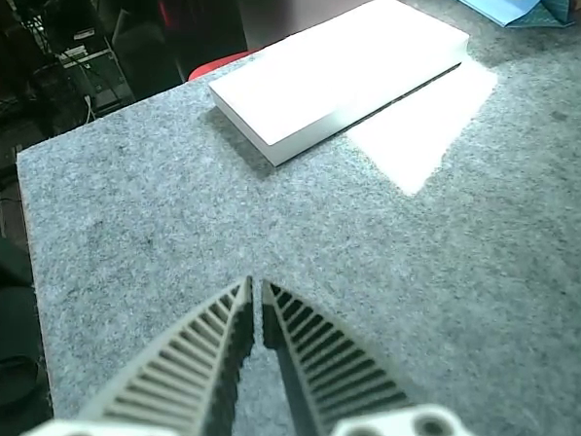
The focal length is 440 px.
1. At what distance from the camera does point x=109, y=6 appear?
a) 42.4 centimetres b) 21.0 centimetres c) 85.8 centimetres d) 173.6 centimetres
d
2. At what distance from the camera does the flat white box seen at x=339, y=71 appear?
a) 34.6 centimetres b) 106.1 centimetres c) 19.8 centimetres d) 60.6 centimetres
a
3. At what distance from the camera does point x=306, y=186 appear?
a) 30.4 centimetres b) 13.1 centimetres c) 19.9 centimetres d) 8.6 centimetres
a
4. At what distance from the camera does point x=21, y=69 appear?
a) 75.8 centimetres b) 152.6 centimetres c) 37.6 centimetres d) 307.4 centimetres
b
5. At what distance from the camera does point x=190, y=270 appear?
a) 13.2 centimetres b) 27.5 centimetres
b
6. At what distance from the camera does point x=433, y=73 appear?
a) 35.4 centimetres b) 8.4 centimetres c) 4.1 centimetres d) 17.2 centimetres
a
